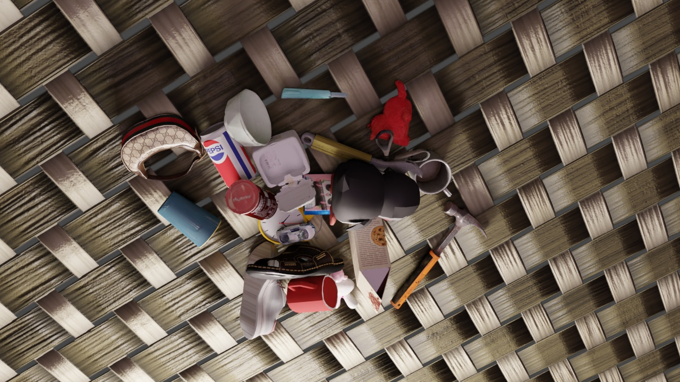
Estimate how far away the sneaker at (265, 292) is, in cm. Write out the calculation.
Opposite edges: (267, 241), (256, 337)
Physical size parallel to the image plane ~ 23.2 cm
Size in the image = sqrt((267 - 256)**2 + (337 - 241)**2) = 97 px
Focal length ~ 490 px
Distance = focal length * physical size / size in the image = 490 * 23.2 / 97 = 117.2 cm
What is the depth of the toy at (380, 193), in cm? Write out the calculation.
Opposite edges: (330, 192), (420, 192)
Physical size parallel to the image plane ~ 18.4 cm
Size in the image = 420 - 330 = 90 px
Distance = focal length * physical size / size in the image = 490 * 18.4 / 90 = 100.2 cm
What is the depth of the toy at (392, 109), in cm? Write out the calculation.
Opposite edges: (399, 80), (393, 143)
Physical size parallel to the image plane ~ 13.4 cm
Size in the image = sqrt((399 - 393)**2 + (143 - 80)**2) = 63 px
Distance = focal length * physical size / size in the image = 490 * 13.4 / 63 = 104.2 cm
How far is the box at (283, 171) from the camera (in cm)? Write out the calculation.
Opposite edges: (273, 136), (301, 206)
Physical size parallel to the image plane ~ 16.1 cm
Size in the image = sqrt((301 - 273)**2 + (206 - 136)**2) = 75 px
Distance = focal length * physical size / size in the image = 490 * 16.1 / 75 = 105.2 cm
